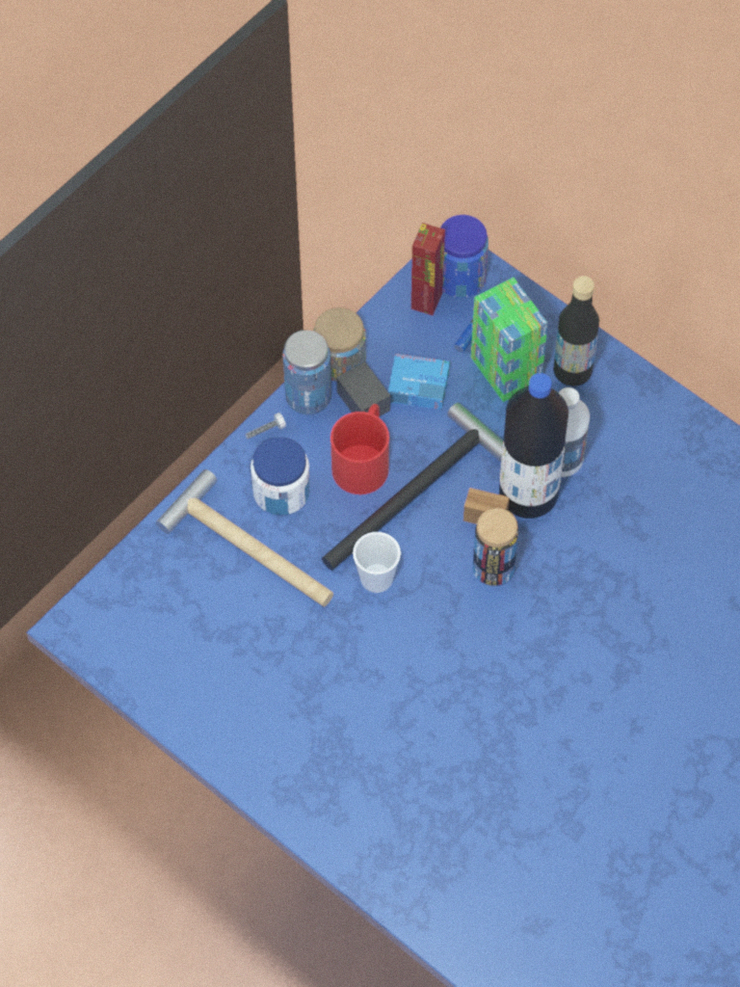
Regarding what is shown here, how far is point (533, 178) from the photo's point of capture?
189.79 inches

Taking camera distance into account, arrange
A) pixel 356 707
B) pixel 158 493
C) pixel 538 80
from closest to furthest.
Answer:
pixel 356 707 < pixel 158 493 < pixel 538 80

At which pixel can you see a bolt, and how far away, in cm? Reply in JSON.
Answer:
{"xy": [263, 428], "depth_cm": 372.7}

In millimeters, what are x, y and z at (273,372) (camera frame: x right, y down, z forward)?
(-179, -223, 4611)

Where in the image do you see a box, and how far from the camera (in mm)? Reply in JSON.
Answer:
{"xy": [418, 381], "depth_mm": 3750}

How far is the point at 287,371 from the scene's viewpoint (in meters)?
3.669

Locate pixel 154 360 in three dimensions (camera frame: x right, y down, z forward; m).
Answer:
(-0.362, -0.223, 4.203)

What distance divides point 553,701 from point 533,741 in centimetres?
6.9

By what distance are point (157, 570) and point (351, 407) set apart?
38.7 cm

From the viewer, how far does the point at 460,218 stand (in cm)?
378.2

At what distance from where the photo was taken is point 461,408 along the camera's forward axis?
3.732m

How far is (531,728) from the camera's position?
3.509m

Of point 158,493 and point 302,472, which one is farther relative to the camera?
point 158,493

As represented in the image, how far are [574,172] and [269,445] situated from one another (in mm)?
1436

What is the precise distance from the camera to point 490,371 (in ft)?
12.303

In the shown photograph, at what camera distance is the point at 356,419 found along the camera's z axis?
12.007 feet

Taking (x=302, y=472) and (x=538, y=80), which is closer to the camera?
(x=302, y=472)

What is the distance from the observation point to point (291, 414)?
375.7cm

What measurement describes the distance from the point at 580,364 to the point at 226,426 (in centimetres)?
101.1
